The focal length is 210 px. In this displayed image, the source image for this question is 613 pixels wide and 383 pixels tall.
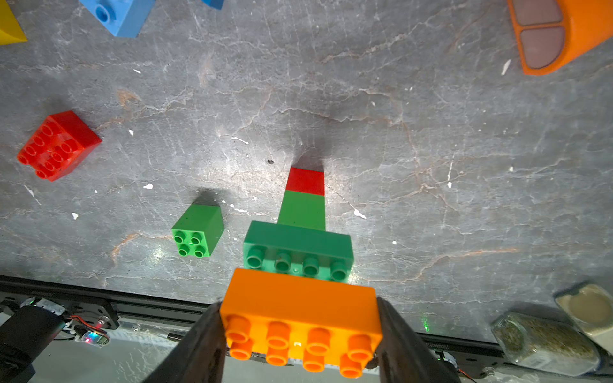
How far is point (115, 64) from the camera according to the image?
0.169 metres

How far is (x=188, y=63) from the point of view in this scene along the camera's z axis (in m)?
0.165

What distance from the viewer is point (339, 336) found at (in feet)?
0.273

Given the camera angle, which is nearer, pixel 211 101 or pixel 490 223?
pixel 211 101

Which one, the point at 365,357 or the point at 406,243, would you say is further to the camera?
the point at 406,243

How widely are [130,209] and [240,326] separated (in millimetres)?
234

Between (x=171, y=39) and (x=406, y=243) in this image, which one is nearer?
(x=171, y=39)

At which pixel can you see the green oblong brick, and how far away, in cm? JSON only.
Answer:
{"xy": [298, 240], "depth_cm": 12.5}

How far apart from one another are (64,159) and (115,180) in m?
0.040

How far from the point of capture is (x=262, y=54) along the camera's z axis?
6.23 inches

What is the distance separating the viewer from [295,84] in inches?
6.56

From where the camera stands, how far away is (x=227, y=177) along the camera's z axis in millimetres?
212

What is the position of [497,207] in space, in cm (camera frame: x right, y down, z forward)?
(19.0, 1.5, 20.6)

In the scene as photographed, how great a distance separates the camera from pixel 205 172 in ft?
0.693

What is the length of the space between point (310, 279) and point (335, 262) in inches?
1.14

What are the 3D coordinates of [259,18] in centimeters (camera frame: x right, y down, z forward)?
(-2.8, -11.1, 14.8)

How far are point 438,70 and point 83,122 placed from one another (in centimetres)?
30.0

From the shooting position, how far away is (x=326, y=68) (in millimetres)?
160
